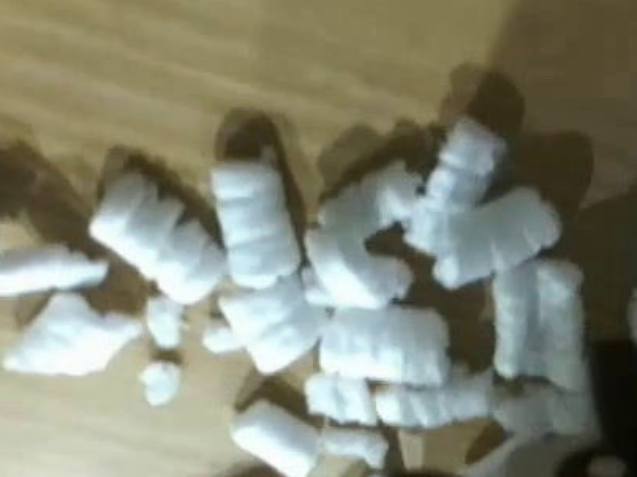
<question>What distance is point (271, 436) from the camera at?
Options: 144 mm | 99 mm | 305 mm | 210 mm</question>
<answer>305 mm</answer>
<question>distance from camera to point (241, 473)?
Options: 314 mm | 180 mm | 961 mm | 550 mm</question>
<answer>314 mm</answer>
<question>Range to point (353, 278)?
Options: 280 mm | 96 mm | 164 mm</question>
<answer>280 mm</answer>
